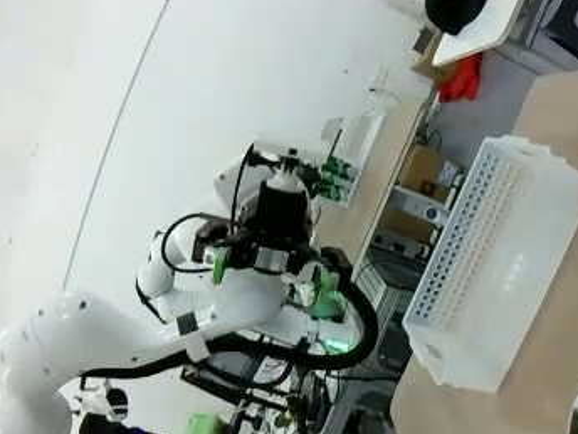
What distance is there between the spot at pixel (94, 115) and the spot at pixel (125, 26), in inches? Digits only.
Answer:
27.8
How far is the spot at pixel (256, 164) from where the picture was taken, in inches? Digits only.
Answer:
25.3
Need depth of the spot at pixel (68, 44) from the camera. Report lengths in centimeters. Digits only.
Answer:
429.8
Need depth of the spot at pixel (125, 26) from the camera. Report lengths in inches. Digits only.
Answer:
171.8
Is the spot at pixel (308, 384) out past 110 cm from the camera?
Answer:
Yes
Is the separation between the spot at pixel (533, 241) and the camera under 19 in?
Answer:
No
